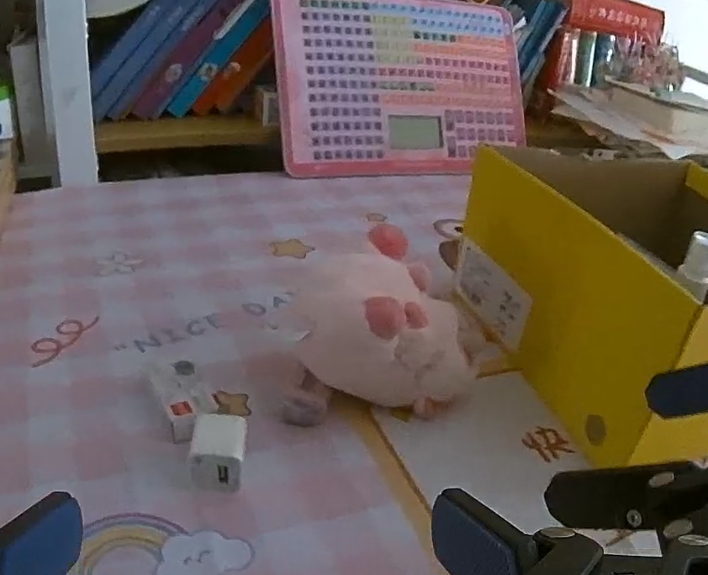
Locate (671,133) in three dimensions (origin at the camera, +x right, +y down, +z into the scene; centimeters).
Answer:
(40.6, -20.0, 70.9)

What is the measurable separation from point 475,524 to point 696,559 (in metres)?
0.046

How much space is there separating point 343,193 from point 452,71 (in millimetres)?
231

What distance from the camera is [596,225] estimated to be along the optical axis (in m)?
0.327

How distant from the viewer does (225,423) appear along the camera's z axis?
0.294 metres

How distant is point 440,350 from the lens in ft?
1.062

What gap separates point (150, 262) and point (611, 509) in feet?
1.329

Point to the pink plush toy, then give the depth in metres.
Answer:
(383, 332), 0.300 metres

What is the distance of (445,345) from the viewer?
32.6 cm

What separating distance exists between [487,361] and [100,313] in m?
0.267

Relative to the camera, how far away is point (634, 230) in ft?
1.704

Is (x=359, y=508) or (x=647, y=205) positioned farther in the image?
(x=647, y=205)

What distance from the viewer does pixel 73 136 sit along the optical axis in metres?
0.588

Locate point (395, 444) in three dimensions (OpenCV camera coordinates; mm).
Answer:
(24, 84, 333)

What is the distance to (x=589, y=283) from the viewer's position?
33.7 centimetres

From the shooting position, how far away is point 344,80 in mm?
677

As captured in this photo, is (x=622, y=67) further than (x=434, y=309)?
Yes

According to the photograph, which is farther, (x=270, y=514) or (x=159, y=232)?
(x=159, y=232)
